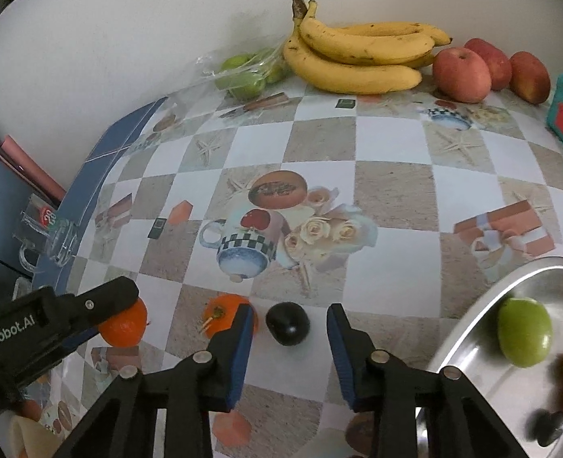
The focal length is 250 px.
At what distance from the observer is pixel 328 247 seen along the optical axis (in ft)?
0.572

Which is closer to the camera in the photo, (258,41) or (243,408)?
(243,408)

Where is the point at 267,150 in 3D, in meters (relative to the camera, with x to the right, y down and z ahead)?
(-0.015, -0.079, 0.242)

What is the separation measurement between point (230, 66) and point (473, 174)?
377 millimetres

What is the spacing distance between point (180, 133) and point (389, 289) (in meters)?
0.329

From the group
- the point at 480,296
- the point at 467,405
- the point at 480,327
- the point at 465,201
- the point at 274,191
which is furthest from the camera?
the point at 274,191

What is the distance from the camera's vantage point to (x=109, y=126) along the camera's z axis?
552 mm

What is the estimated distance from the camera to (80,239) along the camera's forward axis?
1.001ft

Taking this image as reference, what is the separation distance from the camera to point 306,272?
17.1 centimetres

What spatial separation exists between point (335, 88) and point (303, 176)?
133 millimetres

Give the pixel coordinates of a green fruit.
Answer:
(525, 331)

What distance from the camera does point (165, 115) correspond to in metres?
0.389

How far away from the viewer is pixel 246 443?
0.120 metres

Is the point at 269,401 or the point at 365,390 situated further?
the point at 269,401

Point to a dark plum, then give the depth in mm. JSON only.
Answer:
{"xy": [288, 324], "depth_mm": 135}

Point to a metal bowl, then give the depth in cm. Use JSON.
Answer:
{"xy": [487, 297], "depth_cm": 9.5}

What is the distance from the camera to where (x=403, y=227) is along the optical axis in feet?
0.535

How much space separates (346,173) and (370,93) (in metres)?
0.125

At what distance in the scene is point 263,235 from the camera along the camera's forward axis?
19.6 cm

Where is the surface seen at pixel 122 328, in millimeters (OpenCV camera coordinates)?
(-96, 57, 118)
